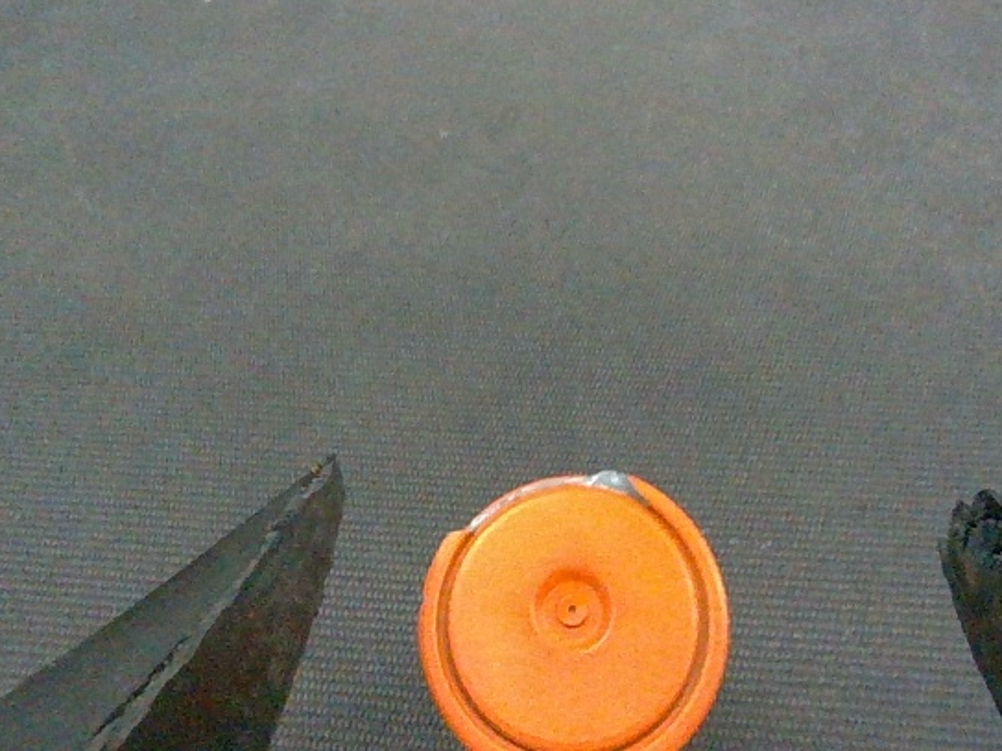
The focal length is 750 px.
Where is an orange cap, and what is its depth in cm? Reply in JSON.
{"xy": [574, 622], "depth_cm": 10.6}
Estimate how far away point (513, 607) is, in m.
0.11
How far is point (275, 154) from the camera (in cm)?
31.6
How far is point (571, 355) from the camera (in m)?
0.24
